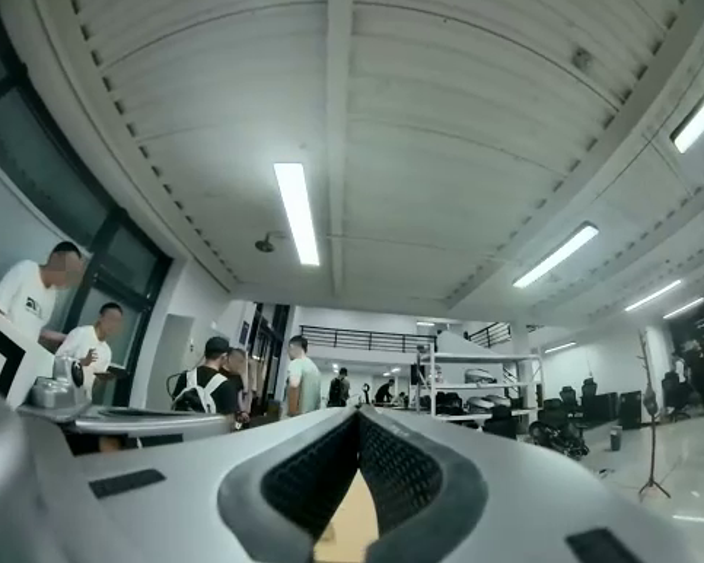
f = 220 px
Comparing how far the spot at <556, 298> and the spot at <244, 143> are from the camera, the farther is the spot at <556, 298>.
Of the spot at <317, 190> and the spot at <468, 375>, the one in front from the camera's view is the spot at <317, 190>.
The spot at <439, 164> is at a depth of 1.51 m.
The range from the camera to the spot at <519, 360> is 3.02 m.
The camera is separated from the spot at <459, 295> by 3.15 m.
